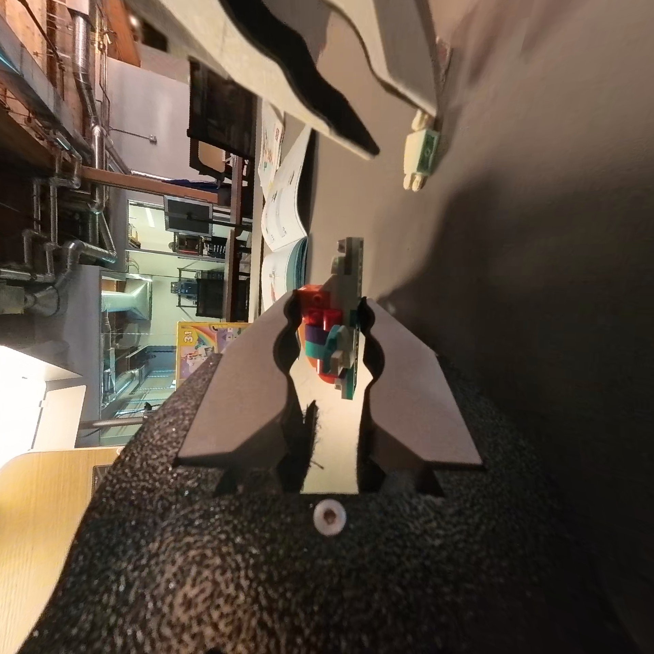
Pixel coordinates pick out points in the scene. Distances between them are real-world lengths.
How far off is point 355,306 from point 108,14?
834.8 centimetres

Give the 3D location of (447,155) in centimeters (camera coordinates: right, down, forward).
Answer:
(5.0, -7.2, 11.4)

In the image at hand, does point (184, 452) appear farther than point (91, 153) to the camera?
No

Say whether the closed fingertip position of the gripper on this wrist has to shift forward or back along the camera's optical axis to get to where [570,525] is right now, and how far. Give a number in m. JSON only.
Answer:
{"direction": "back", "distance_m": 0.100}

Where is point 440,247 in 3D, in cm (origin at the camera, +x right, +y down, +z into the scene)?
(4.8, -3.4, 11.6)

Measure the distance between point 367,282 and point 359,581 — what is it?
0.474ft

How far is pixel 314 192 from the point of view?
0.262m

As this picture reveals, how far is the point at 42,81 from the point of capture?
3047mm

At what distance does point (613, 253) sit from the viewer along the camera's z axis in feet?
0.217

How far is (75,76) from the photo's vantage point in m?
4.097

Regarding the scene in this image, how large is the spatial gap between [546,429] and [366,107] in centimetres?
20.1

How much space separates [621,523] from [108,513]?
11.1 centimetres

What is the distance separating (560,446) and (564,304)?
0.038 m

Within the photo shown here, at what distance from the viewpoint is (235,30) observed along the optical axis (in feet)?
0.303

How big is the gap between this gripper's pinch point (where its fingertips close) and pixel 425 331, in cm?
5.6

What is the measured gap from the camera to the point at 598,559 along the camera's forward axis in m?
0.066

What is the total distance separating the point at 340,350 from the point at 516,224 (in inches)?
2.90

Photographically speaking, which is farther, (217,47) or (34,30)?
(34,30)

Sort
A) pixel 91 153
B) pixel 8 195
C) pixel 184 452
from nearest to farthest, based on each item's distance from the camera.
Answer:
pixel 184 452
pixel 8 195
pixel 91 153

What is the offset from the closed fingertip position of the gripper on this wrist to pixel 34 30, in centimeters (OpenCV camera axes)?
(-373.6, -377.3, 335.7)

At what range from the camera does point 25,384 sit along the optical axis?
56.6cm

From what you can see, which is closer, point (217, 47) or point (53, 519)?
point (217, 47)

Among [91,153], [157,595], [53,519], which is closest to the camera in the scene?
[157,595]

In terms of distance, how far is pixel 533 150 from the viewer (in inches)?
3.27

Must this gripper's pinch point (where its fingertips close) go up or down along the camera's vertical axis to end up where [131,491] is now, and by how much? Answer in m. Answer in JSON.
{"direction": "down", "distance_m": 0.049}

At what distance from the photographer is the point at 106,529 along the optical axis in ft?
0.168

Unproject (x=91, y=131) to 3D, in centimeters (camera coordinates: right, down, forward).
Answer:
(-367.5, -304.4, 427.5)
